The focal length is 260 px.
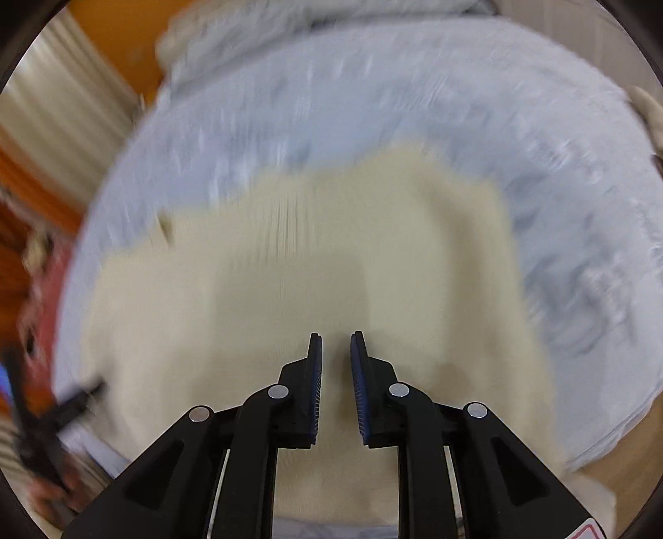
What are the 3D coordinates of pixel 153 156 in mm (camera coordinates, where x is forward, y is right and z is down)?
(401, -382, -259)

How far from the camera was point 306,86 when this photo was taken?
1.023ft

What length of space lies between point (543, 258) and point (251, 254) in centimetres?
21.7

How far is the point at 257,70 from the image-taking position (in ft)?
1.445

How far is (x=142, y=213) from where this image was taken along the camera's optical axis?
308 mm

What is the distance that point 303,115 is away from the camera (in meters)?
0.274

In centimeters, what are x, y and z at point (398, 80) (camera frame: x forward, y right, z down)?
(25.9, 8.7, -26.5)

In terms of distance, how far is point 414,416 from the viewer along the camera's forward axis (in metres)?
0.063

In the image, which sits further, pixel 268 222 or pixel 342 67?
pixel 342 67

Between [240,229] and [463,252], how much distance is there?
0.172 m

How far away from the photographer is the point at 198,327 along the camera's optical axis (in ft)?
0.583

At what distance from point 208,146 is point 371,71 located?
271 millimetres

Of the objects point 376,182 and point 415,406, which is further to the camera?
point 376,182

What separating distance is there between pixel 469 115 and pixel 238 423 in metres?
0.308

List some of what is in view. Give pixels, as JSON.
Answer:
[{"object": "sweater", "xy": [311, 270]}]

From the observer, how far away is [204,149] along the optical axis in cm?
32.0

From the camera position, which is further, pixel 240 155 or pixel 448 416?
pixel 240 155

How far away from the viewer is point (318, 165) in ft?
0.734
